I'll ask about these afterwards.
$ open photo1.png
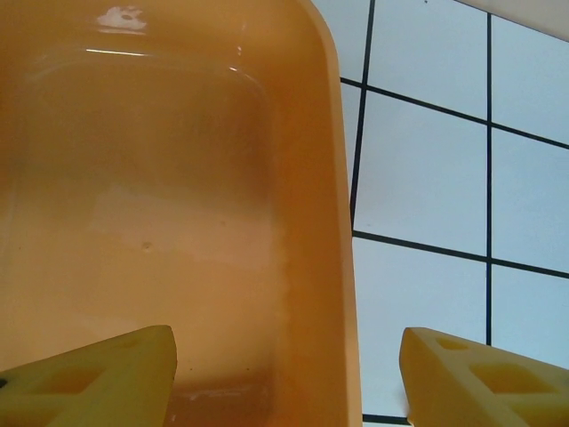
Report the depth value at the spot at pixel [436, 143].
9.3 inches

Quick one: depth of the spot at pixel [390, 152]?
8.9 inches

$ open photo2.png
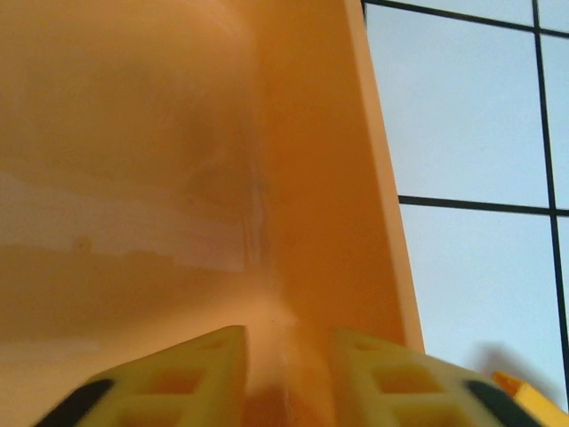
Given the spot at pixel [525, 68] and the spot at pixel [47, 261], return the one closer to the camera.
the spot at pixel [47, 261]

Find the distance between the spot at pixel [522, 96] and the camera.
7.0 inches

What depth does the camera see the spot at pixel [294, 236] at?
5.4 inches

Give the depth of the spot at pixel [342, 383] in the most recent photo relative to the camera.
2.9 inches

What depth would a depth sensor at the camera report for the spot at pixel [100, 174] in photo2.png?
5.2 inches

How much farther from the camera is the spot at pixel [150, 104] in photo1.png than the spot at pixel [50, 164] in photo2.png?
2.6 inches

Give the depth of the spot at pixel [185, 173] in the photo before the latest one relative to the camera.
7.5 inches

